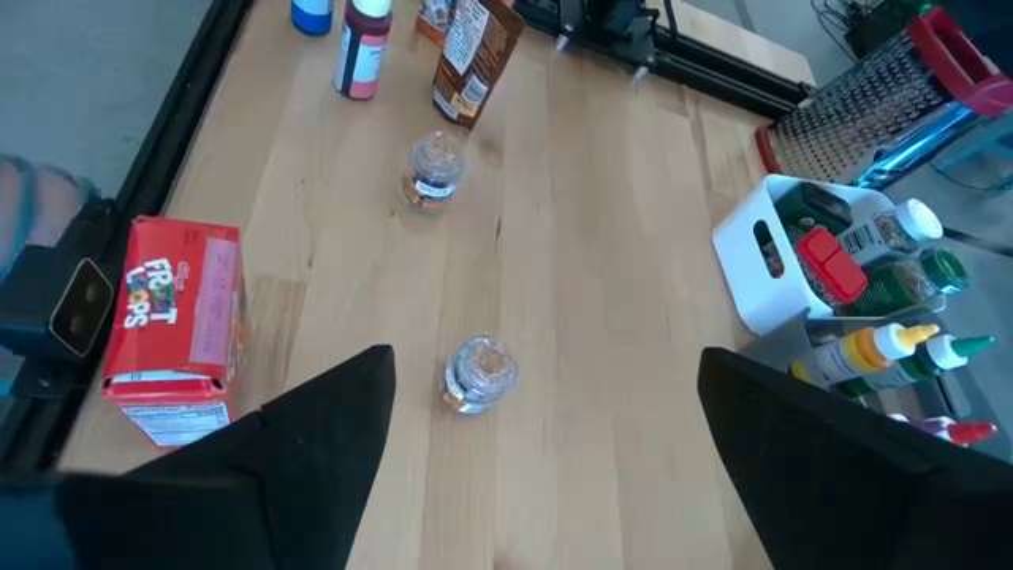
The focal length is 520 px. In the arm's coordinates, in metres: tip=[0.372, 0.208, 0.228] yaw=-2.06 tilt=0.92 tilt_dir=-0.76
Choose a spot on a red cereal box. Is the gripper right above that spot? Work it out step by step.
Red cereal box: at (174, 361)
Spot straight below the gripper: (385, 501)
Offset right in the image ≈ -0.099 m
Offset up in the image ≈ 0.030 m
Image right, in the arm's axes = (cos(yaw), sin(yaw)) = (cos(-2.06), sin(-2.06)) = (-0.470, -0.883)
Image up, in the arm's axes = (-sin(yaw), cos(yaw)) = (0.883, -0.470)
Move = offset right * image right + offset up * image up = -0.099 * (-0.470, -0.883) + 0.030 * (0.883, -0.470) = (0.073, 0.073) m
Goal = tip + move = (0.372, 0.208) + (0.073, 0.073) = (0.445, 0.281) m
Length of the move = sqrt(0.073^2 + 0.073^2) = 0.103 m
Lined up (within 0.02 m)? 0.103 >= 0.02, so no
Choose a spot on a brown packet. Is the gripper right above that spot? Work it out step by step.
Brown packet: at (486, 24)
Spot straight below the gripper: (385, 501)
Offset right in the image ≈ 0.026 m
Offset up in the image ≈ 0.331 m
Image right, in the arm's axes = (cos(yaw), sin(yaw)) = (cos(-2.06), sin(-2.06)) = (-0.470, -0.883)
Image up, in the arm's axes = (-sin(yaw), cos(yaw)) = (0.883, -0.470)
Move = offset right * image right + offset up * image up = 0.026 * (-0.470, -0.883) + 0.331 * (0.883, -0.470) = (0.280, -0.179) m
Goal = tip + move = (0.372, 0.208) + (0.280, -0.179) = (0.652, 0.029) m
Length of the move = sqrt(0.280^2 + (-0.179)^2) = 0.332 m
Lined up (within 0.02 m)? 0.332 >= 0.02, so no
